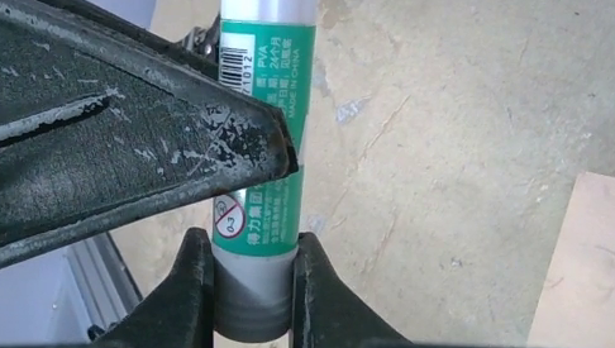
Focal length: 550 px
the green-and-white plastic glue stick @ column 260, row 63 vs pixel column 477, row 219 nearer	green-and-white plastic glue stick @ column 260, row 63
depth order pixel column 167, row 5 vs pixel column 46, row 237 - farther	pixel column 167, row 5
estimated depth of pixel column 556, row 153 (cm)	22.5
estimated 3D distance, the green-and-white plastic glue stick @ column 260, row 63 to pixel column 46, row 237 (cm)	5.3
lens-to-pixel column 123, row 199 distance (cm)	10.6
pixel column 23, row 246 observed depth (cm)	10.0
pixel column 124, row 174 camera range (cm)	10.5
